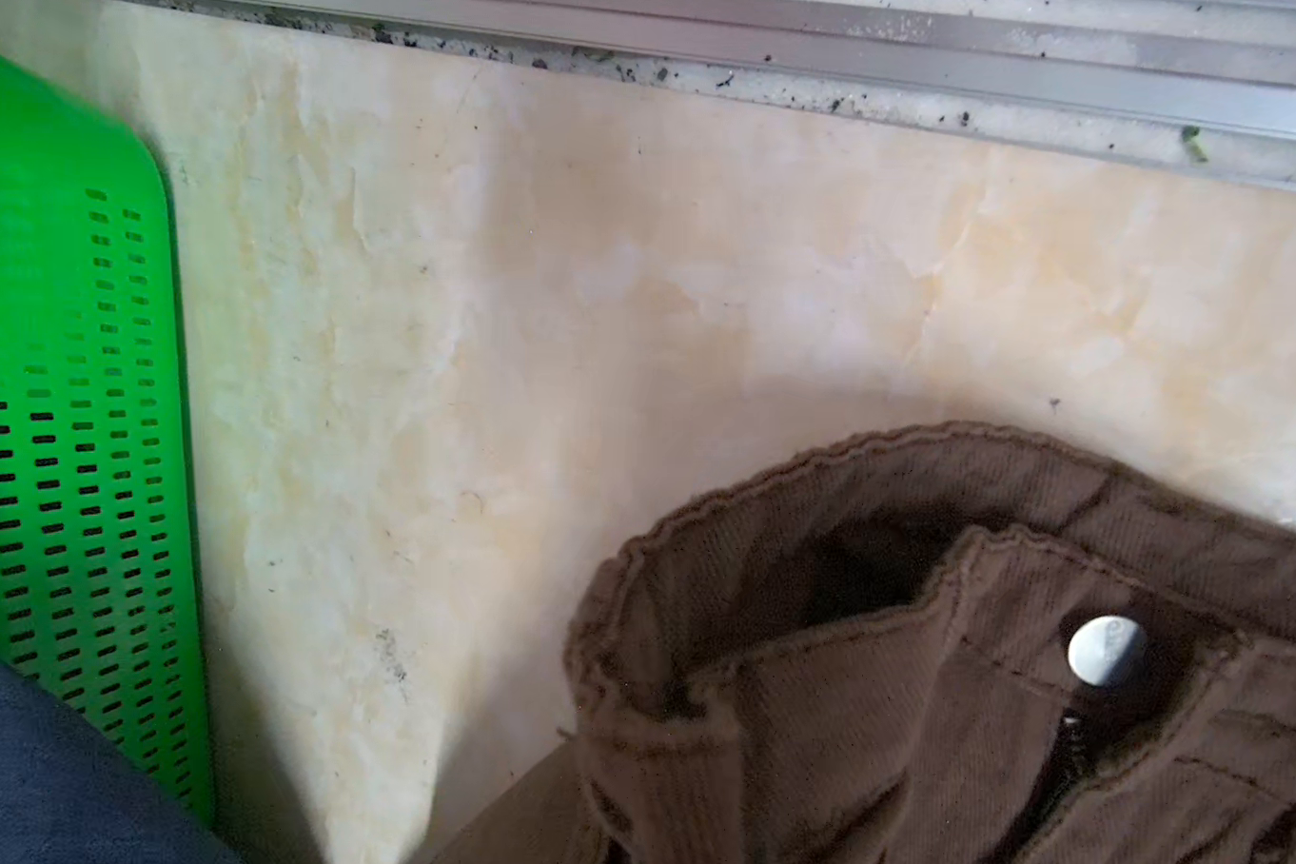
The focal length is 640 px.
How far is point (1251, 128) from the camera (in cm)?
15.1
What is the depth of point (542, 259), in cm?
20.2
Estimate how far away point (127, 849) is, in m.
0.20
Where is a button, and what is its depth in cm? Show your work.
Location: (1108, 646)
Opposite edges: (1088, 684), (1122, 617)
Size in pixels = √((1122 - 1088)² + (684 - 617)²) = 75 px
Physical size ≈ 1.7 cm
Depth = focal length · physical size / size in pixels = 640 · 1.7 / 75 = 14.5 cm
